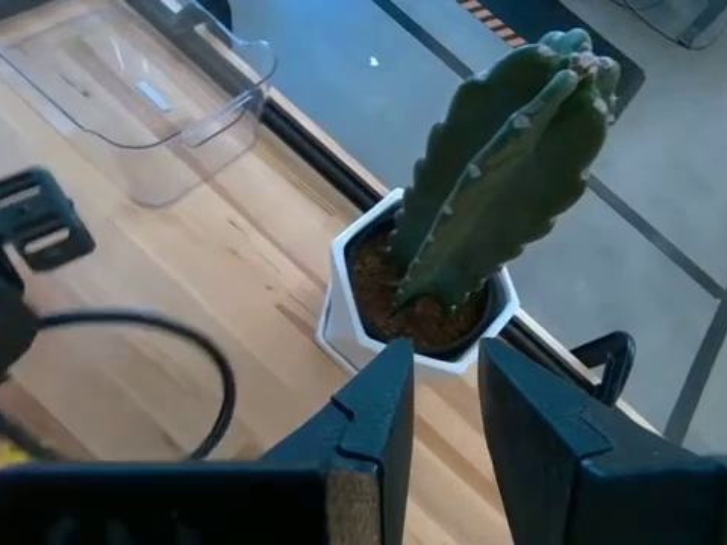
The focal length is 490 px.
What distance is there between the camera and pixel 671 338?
1.63 m

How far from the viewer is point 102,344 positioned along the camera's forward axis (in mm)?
417

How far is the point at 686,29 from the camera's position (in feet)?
7.90

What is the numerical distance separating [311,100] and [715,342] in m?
1.68

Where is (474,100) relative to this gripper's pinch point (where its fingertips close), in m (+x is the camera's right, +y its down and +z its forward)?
(0.024, -0.087, 0.082)

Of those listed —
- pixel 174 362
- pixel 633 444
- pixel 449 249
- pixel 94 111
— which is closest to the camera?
pixel 633 444

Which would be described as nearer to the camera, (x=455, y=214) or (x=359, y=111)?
(x=455, y=214)

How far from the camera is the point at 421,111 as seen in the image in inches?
70.85

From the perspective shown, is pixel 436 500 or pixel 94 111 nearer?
pixel 436 500

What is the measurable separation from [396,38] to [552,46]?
1956 millimetres

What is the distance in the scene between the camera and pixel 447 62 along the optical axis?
1941mm

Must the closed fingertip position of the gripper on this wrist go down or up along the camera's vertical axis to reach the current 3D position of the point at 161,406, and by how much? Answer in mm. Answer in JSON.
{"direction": "down", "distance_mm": 89}

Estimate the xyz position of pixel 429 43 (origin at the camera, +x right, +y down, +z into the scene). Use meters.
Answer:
(0.269, -0.928, 1.965)

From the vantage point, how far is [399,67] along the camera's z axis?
6.122ft

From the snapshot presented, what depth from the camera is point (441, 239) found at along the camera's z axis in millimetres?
250

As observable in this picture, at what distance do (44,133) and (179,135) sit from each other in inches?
4.57

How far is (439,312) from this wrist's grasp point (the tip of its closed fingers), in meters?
0.24

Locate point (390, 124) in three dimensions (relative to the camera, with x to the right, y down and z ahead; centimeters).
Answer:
(9.7, -52.3, 173.8)

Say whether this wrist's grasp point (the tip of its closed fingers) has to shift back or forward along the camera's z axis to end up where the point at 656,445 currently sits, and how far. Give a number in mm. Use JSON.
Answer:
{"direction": "back", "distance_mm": 49}

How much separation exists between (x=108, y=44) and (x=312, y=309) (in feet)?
1.18

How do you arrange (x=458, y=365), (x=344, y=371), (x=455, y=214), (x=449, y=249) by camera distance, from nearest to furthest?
1. (x=455, y=214)
2. (x=449, y=249)
3. (x=458, y=365)
4. (x=344, y=371)

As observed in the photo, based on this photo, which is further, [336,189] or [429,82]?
[429,82]

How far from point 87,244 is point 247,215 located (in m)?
0.22

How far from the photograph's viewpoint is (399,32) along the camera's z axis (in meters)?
1.95

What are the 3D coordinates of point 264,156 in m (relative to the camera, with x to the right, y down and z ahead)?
(-0.103, -0.122, 0.526)

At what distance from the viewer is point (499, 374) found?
0.285 feet

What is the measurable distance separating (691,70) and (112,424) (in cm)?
289.9
